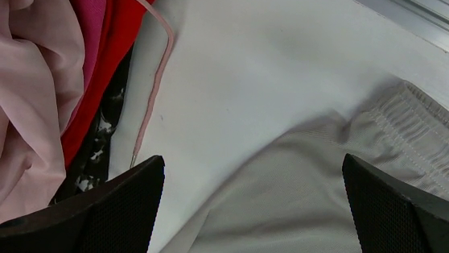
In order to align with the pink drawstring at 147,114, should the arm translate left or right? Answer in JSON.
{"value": "left"}
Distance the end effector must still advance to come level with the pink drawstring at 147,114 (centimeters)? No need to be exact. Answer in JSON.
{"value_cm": 13}
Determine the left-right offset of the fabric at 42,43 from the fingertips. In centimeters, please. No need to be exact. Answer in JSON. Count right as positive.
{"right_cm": -13}
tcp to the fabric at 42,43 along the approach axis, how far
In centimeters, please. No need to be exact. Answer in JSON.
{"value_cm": 8}
